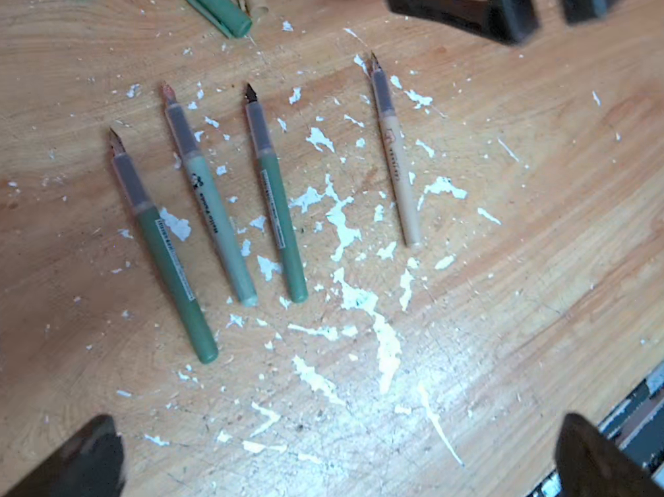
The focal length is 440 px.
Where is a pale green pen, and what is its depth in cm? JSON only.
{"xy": [189, 152], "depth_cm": 24.2}
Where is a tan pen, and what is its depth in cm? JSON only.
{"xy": [392, 132], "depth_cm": 28.3}
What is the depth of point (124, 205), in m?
0.234
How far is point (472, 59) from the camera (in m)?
0.331
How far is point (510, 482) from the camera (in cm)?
26.5
